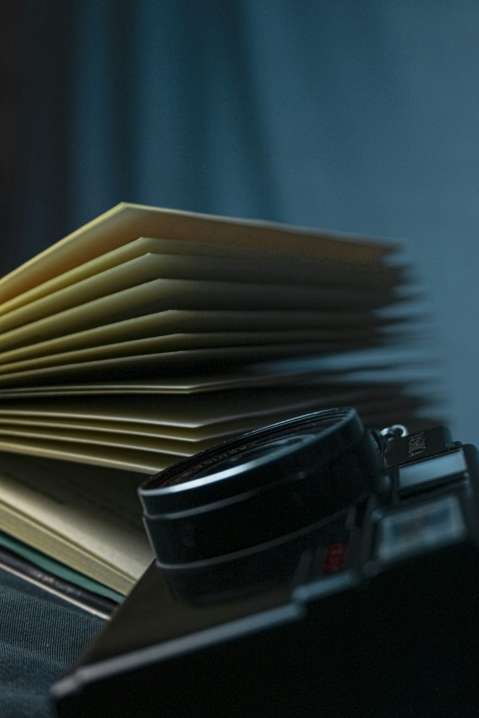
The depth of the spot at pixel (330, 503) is 22.2 centimeters.
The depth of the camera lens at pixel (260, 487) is 21.8 centimeters.
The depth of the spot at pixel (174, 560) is 22.8 centimeters.
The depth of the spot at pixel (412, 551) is 19.0 centimeters.
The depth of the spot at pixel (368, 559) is 19.2 centimeters.
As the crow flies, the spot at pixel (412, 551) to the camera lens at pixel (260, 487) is 4.0 centimeters.
